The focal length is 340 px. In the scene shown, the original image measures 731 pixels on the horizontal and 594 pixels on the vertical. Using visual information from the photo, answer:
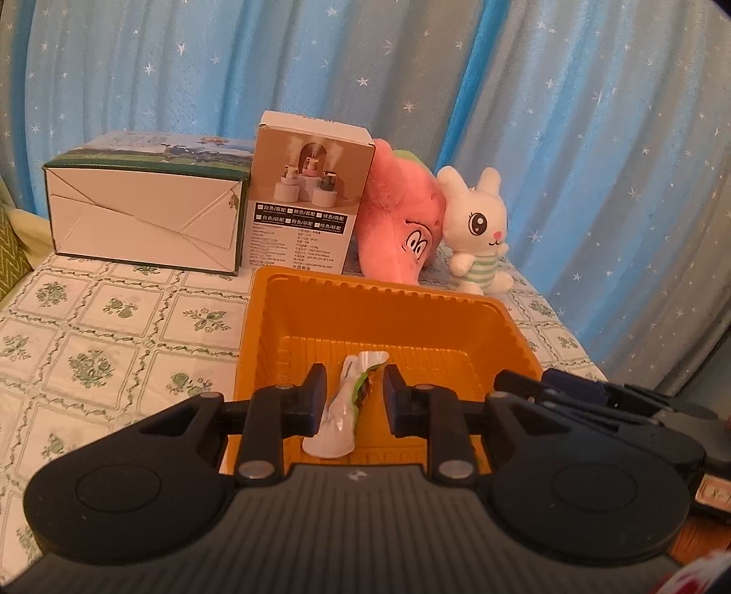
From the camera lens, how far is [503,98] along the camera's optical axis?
51.2cm

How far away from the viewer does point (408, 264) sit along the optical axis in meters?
0.424

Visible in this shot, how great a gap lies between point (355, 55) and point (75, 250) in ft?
1.873

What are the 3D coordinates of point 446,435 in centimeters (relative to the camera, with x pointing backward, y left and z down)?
(-7.3, -2.1, 3.4)

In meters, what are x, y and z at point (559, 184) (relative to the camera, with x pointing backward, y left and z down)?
(-0.651, -0.461, -0.238)

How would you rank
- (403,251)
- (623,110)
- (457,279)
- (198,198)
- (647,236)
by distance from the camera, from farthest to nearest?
(647,236), (623,110), (457,279), (403,251), (198,198)

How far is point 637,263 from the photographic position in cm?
72.6

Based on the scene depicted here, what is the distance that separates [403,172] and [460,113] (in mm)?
239

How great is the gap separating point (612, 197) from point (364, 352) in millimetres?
744

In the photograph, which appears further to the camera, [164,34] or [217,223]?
[164,34]

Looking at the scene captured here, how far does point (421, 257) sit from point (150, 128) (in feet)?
2.134

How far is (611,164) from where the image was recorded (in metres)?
0.596

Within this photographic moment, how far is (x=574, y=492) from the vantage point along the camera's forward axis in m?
0.046

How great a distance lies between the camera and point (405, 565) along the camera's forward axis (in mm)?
38

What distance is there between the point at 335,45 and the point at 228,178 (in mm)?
402

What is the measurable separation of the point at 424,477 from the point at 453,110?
2.016ft

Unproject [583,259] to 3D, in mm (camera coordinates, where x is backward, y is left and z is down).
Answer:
(-730, -576, -75)

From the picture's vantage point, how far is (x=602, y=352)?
94.5cm

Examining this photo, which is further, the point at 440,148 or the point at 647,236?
the point at 647,236

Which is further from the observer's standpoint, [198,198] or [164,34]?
[164,34]

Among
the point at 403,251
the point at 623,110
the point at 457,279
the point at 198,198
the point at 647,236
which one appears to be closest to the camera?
the point at 198,198

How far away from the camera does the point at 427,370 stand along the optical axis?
0.355 meters

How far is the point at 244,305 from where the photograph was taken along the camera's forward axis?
0.367 m
